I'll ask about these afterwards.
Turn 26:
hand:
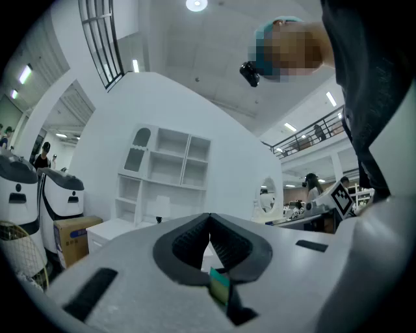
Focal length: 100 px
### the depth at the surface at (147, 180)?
0.9m

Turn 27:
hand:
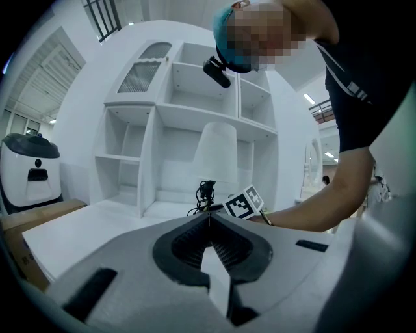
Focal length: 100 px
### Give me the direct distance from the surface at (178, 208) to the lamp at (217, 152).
0.4m

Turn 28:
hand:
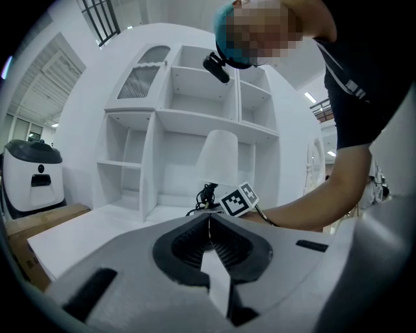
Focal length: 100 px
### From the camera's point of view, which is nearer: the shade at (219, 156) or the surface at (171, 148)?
The shade at (219, 156)

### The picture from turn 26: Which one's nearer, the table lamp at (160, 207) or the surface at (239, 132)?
The table lamp at (160, 207)

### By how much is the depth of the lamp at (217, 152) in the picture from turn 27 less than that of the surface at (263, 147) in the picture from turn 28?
0.4m

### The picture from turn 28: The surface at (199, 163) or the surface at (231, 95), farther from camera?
The surface at (231, 95)

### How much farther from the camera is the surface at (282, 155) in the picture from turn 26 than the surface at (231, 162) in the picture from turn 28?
4.0m

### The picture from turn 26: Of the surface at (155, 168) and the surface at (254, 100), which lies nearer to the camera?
The surface at (155, 168)

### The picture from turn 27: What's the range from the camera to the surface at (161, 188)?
0.6m

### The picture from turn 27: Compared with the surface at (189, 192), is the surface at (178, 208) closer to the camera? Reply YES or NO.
YES

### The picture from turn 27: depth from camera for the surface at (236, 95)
0.5m

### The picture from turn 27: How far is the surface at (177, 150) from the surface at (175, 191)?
0.3m

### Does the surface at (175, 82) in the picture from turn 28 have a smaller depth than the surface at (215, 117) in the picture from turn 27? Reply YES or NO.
NO

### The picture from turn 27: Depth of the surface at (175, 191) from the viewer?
0.6m

